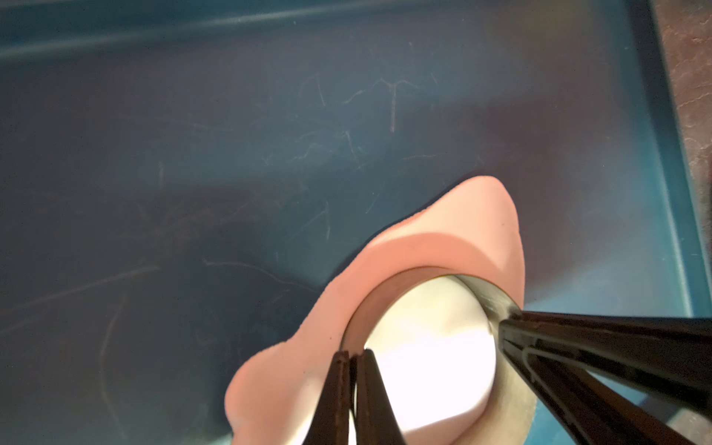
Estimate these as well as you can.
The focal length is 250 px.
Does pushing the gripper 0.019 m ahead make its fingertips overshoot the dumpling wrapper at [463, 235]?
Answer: No.
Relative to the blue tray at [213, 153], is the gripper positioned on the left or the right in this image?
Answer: right
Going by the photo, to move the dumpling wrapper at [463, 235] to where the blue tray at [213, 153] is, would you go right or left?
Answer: left
